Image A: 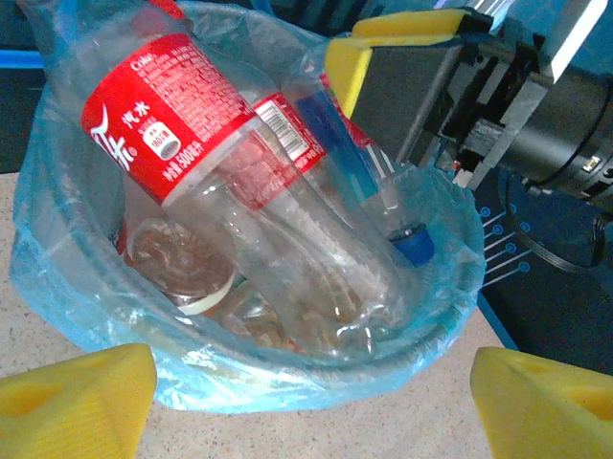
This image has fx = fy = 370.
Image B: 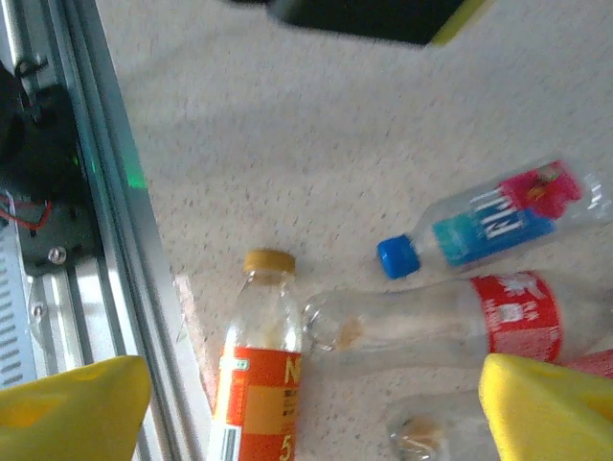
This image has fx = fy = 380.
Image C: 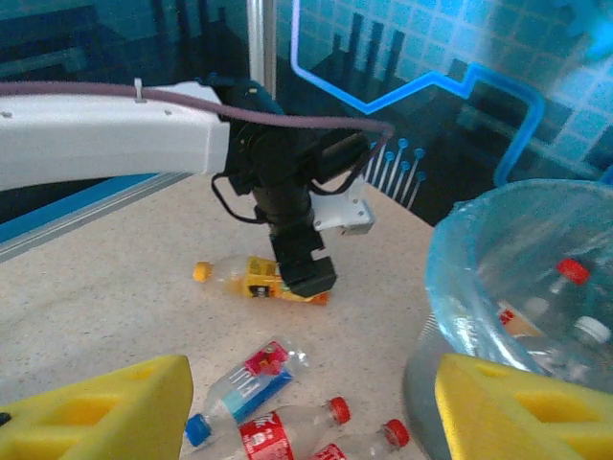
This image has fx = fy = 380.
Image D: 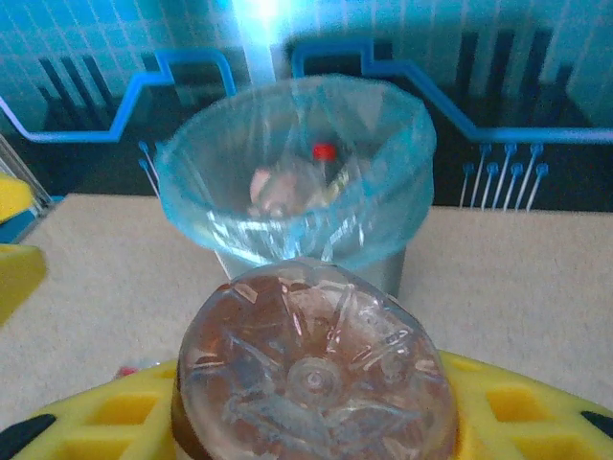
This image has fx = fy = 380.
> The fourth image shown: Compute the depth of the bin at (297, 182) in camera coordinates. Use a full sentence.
The distance from the camera to the bin at (297, 182) comes out to 41 cm.
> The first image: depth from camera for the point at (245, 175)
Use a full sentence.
The point at (245, 175) lies at roughly 16 cm from the camera.
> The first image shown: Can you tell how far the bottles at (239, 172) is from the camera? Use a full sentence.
The camera is separated from the bottles at (239, 172) by 16 cm.
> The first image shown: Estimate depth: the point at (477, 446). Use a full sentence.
In camera coordinates, the point at (477, 446) has a depth of 51 cm.
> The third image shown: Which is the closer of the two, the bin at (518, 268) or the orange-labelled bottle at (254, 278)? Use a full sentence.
In the comparison between the bin at (518, 268) and the orange-labelled bottle at (254, 278), the closer to the camera is the bin.
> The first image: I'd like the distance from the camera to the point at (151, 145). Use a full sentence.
Measured from the camera, the point at (151, 145) is 15 cm away.
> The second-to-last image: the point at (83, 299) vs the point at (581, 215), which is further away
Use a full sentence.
Measured from the camera, the farther of the point at (83, 299) and the point at (581, 215) is the point at (83, 299).
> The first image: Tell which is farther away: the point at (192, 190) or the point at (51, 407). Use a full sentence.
Between the point at (192, 190) and the point at (51, 407), the greater distance from the camera belongs to the point at (192, 190).
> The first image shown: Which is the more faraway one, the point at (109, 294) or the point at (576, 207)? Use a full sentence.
Between the point at (576, 207) and the point at (109, 294), the one that lies farther from the camera is the point at (576, 207).
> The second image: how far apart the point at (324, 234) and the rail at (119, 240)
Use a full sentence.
The vector from the point at (324, 234) to the rail at (119, 240) has a length of 19 cm.
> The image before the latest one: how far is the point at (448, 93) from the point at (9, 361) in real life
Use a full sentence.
From the point at (9, 361) to the point at (448, 93) it is 72 cm.
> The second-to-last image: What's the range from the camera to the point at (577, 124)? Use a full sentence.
From the lens, the point at (577, 124) is about 46 cm away.
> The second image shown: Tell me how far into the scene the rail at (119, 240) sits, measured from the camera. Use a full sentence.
The rail at (119, 240) has a depth from the camera of 35 cm.
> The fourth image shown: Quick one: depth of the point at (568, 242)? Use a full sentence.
The point at (568, 242) is at a depth of 59 cm.
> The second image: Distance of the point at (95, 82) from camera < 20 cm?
No
